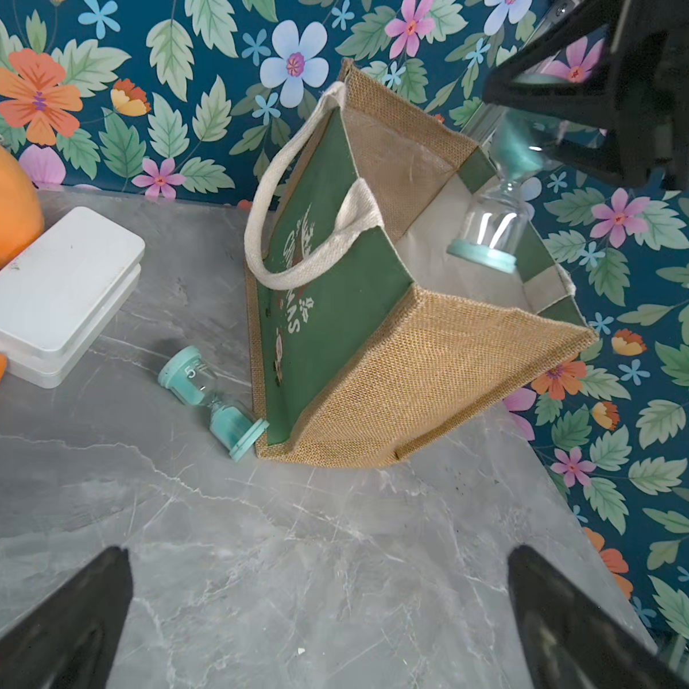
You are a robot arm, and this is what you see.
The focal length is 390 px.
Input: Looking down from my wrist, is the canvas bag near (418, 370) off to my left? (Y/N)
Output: N
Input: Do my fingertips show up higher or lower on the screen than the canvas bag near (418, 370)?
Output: lower
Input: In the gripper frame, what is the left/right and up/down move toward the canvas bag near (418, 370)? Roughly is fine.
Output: right: 7 cm, down: 5 cm
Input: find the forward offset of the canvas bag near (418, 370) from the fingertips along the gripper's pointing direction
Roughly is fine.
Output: 18 cm
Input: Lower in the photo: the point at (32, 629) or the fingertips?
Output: the point at (32, 629)
